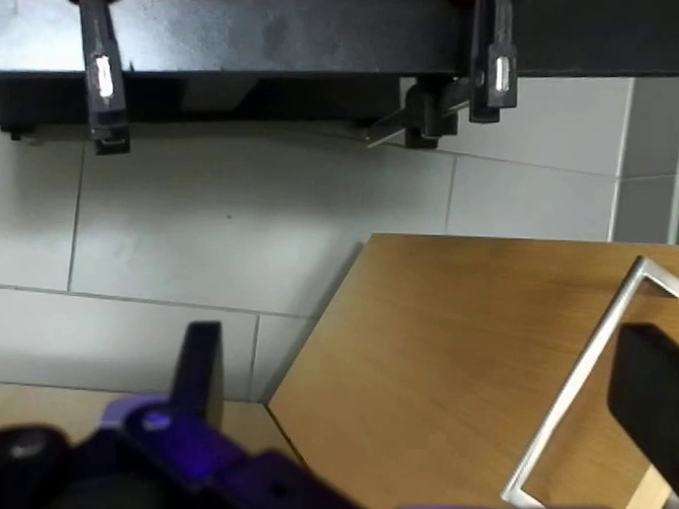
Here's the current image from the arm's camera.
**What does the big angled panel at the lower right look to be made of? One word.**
Wood

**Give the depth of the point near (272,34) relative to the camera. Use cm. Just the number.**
39.8

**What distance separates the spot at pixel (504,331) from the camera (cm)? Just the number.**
58.3

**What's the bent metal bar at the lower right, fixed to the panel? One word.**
Handle

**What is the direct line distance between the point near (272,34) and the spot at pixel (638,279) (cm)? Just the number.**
28.0

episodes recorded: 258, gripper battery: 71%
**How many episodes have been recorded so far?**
258 episodes have been recorded.

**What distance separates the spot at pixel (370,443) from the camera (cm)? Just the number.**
63.5

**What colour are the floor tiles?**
The floor tiles are light grey.

